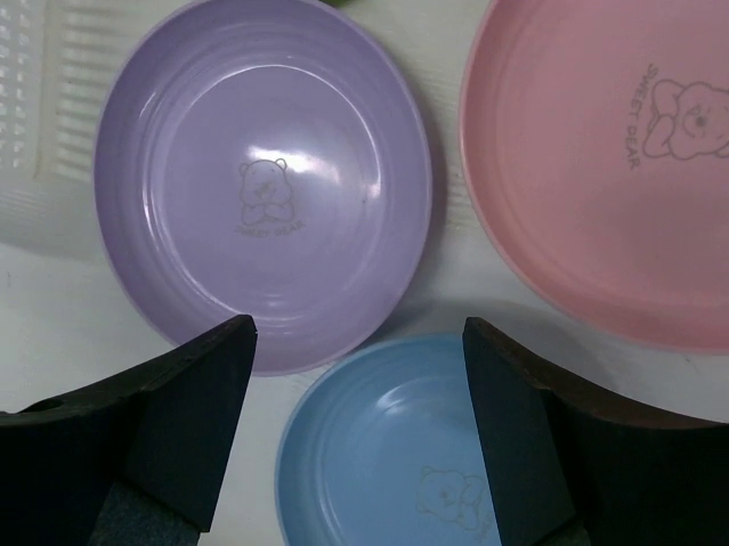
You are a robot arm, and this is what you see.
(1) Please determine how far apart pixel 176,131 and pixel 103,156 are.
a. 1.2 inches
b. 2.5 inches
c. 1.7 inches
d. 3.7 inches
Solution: c
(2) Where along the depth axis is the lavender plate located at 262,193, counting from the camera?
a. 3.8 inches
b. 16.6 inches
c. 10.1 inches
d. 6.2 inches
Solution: c
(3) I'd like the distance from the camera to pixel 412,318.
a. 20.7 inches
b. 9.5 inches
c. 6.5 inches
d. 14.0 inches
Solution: b
